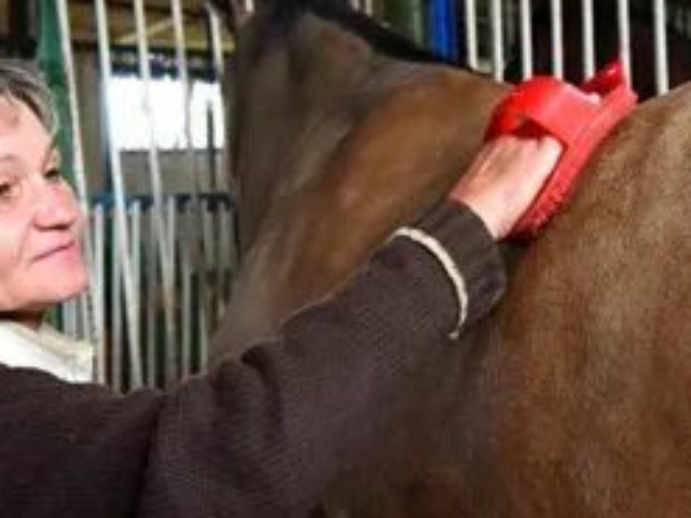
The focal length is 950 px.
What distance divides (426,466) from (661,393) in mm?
379

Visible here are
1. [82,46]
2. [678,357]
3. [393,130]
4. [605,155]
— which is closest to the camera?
[678,357]

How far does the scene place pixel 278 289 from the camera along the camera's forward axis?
71.1 inches

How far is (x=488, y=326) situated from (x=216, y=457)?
0.37m

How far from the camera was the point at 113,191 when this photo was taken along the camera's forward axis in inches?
141

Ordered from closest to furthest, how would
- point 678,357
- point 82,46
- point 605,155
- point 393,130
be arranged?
point 678,357, point 605,155, point 393,130, point 82,46

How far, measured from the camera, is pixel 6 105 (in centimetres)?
119

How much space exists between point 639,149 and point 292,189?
115 centimetres

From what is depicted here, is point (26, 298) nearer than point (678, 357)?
No

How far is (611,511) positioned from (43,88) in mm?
913

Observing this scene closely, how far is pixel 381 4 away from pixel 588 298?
2.61 m

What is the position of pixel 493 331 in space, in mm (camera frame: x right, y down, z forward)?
(173, 81, 1094)

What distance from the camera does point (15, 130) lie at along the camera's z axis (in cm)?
118

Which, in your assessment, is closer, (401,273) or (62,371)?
(401,273)

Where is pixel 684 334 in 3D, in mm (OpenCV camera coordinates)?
(316, 69, 870)

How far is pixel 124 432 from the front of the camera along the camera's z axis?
2.99 feet

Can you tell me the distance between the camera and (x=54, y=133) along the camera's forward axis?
127cm

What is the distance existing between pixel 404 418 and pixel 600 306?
0.34m

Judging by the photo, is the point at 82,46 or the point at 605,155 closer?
the point at 605,155

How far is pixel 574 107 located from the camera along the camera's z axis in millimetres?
1107

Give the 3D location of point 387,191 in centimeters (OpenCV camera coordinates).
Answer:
(8, -12, 165)

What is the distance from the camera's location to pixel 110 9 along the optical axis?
25.3ft

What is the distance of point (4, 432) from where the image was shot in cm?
94
